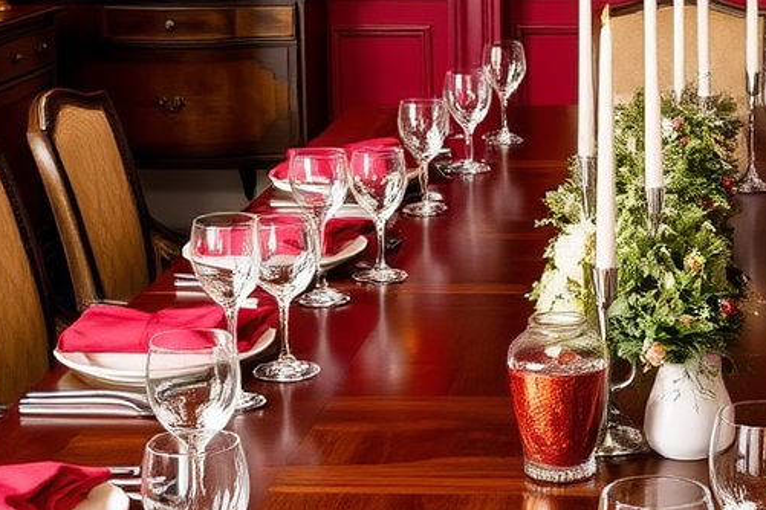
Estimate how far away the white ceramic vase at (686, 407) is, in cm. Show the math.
Edges: (690, 359), (690, 460)
Physical span ≈ 10.9 cm
Apparent span = 460 − 359 = 101 px
Focal length ≈ 1850 px
Distance = focal length × physical span ÷ apparent span = 1850 × 10.9 ÷ 101 = 199.7 cm
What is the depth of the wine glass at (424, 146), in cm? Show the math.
Edges: (422, 99), (422, 219)
Physical span ≈ 20.7 cm
Apparent span = 219 − 99 = 120 px
Distance = focal length × physical span ÷ apparent span = 1850 × 20.7 ÷ 120 = 319.1 cm
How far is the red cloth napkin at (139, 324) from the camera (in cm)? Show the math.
Edges: (62, 331), (276, 324)
Physical span ≈ 27.8 cm
Apparent span = √((276 − 62)² + (331 − 324)²) = 214 px
Distance = focal length × physical span ÷ apparent span = 1850 × 27.8 ÷ 214 = 240.3 cm
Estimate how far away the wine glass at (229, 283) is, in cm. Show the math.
Edges: (230, 213), (238, 411)
Physical span ≈ 24.2 cm
Apparent span = √((238 − 230)² + (411 − 213)²) = 198 px
Distance = focal length × physical span ÷ apparent span = 1850 × 24.2 ÷ 198 = 226.1 cm
